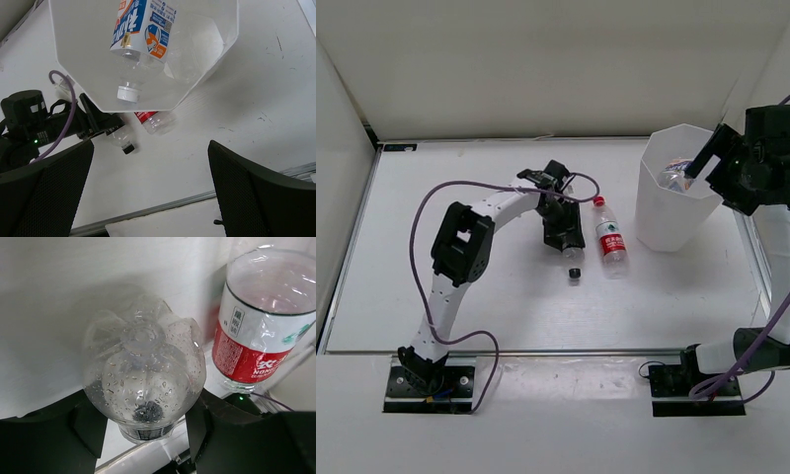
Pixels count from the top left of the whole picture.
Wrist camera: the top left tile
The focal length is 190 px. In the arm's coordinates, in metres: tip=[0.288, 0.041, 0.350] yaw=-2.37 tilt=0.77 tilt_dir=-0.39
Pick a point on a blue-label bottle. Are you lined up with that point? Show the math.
Blue-label bottle: pixel (143, 24)
Where the gripper would land if it went straight down: (207, 103)
Error right in the image ≈ -0.045 m
Error up in the image ≈ 0.111 m
Image right, in the arm's axes = (cos(yaw), sin(yaw)) = (cos(-2.37), sin(-2.37)) = (-0.717, -0.697)
Image up, in the arm's axes = (-sin(yaw), cos(yaw)) = (0.697, -0.717)
Move = error right × image right + error up × image up = -0.045 × (-0.717, -0.697) + 0.111 × (0.697, -0.717) = (0.110, -0.048) m
Target = tip + move = (0.288, 0.041) + (0.110, -0.048) = (0.398, -0.007) m
Distance to move = √(0.110² + (-0.048)²) = 0.120 m
Lined up (within 0.02 m)? 0.120 ≥ 0.02, so no
